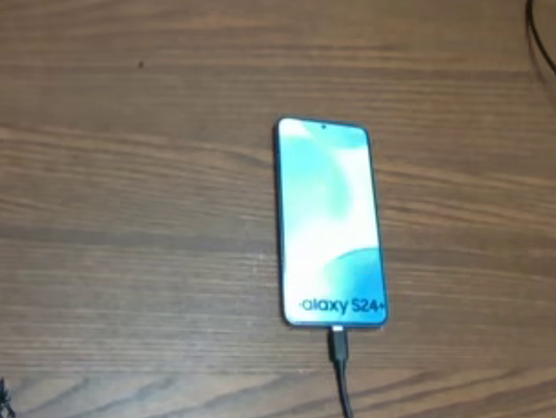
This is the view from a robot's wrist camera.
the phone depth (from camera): 42.0 cm
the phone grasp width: 7.3 cm
